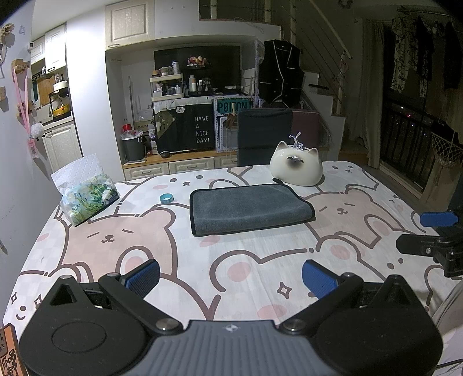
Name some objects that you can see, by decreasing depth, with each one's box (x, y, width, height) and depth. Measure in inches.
gray trash can: [122, 136, 23, 25], 81.3 in
green license plate: [217, 98, 35, 16], 78.1 in
black vest: [258, 40, 46, 68], 70.6 in
yellow pot: [52, 104, 18, 13], 61.6 in
black chair: [237, 108, 56, 58], 51.9 in
white cat tissue box: [270, 133, 53, 53], 25.0 in
blue tape roll: [160, 193, 14, 11], 23.6 in
gray towel: [190, 183, 125, 53], 21.3 in
floral tissue pack: [51, 154, 69, 72], 20.6 in

